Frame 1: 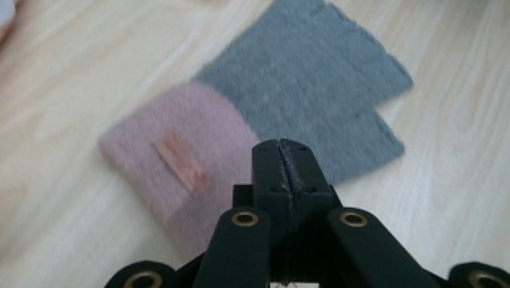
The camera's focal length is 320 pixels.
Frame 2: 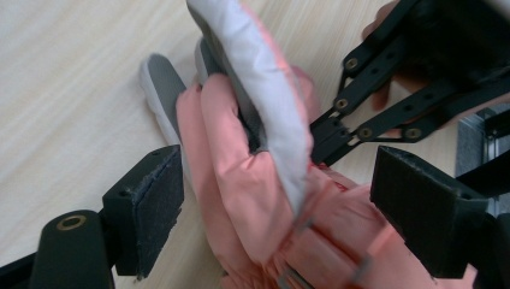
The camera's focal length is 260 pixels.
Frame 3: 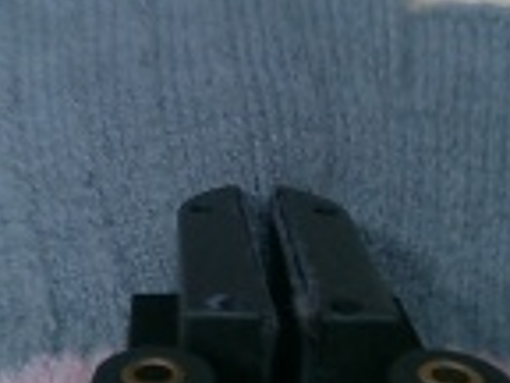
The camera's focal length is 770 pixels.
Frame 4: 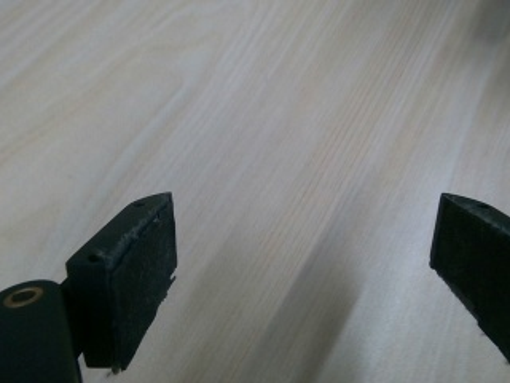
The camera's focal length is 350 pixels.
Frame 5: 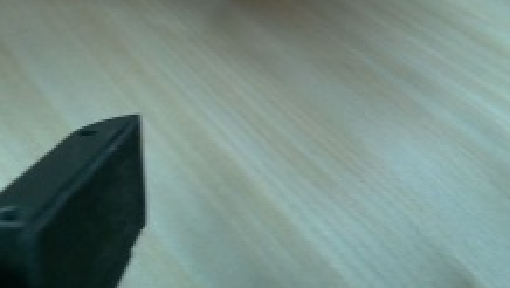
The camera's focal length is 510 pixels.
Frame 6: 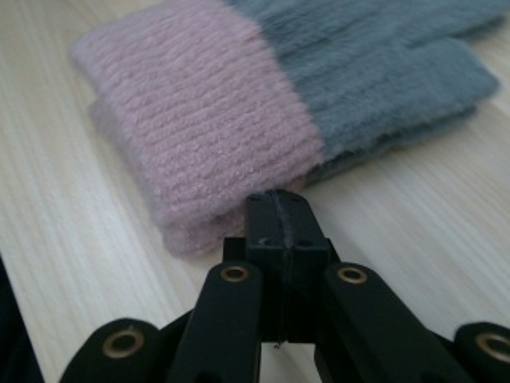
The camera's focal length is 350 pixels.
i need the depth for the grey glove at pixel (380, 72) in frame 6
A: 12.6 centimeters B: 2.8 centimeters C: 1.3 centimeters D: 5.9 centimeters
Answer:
A
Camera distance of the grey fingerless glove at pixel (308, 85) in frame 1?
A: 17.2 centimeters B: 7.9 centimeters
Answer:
A
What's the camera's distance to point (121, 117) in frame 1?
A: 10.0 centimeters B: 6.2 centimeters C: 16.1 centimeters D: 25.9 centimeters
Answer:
C
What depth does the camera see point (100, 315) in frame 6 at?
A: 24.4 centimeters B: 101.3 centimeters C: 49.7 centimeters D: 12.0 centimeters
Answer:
D
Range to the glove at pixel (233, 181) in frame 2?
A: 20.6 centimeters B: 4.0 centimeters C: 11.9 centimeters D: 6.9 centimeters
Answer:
C
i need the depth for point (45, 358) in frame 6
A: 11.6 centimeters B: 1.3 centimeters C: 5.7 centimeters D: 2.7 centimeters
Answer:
A
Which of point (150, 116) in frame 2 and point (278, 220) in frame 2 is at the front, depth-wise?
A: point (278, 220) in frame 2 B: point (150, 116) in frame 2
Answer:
A
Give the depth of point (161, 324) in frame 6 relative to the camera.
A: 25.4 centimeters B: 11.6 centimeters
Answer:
B
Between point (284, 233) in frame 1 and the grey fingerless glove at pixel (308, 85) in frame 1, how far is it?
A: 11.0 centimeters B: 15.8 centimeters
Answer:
A
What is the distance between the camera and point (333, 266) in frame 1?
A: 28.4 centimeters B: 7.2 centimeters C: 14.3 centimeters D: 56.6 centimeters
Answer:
B
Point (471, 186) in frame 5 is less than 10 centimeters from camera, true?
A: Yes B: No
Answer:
B
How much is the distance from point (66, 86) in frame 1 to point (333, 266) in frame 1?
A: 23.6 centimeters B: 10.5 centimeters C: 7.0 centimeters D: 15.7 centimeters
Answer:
D
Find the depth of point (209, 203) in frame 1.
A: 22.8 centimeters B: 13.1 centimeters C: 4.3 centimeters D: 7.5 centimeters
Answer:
B
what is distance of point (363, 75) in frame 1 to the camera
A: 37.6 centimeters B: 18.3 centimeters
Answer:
B
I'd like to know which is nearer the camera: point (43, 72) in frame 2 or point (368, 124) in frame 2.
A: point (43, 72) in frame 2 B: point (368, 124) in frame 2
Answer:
B
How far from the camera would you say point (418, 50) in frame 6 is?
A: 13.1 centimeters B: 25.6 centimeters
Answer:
A
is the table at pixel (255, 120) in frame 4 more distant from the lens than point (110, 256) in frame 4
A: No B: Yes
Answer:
B
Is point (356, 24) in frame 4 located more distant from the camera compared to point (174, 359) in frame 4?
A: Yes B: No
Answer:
A
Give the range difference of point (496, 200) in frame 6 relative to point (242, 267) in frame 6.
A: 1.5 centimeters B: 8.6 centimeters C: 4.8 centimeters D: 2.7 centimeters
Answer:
C
